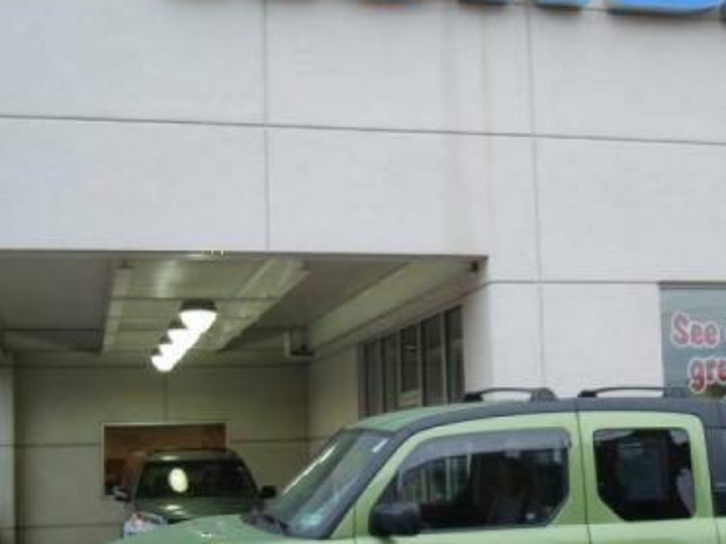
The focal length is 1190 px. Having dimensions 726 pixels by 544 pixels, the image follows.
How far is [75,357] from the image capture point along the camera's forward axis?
19.2 m

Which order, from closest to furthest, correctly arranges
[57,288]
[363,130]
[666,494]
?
[666,494]
[363,130]
[57,288]

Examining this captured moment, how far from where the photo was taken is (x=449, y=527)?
6.10 meters

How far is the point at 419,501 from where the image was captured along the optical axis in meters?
6.15

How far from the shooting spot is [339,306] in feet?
50.5

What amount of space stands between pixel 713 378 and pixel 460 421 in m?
5.68

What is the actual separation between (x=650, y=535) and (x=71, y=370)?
14440 mm

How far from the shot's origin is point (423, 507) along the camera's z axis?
612 cm

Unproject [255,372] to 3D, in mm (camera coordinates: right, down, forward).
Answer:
(-1801, 1697, 20060)

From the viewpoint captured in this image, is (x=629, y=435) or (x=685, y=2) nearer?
(x=629, y=435)

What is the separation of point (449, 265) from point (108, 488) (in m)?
6.72

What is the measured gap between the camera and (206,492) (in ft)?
45.4

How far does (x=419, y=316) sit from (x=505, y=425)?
6.86m

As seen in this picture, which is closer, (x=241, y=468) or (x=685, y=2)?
(x=685, y=2)

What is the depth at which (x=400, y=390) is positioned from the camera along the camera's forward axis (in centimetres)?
1438

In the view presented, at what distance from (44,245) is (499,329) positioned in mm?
3968

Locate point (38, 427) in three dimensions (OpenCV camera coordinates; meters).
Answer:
(-5.10, 2.45, 18.96)

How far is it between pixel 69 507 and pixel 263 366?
151 inches

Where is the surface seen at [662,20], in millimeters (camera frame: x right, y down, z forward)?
(2892, -2427, 11465)

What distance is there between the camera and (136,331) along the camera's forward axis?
16.6m

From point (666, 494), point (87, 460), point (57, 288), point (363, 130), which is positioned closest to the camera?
point (666, 494)

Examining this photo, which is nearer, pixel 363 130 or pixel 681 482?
pixel 681 482

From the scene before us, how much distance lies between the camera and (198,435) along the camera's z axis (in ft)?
65.4
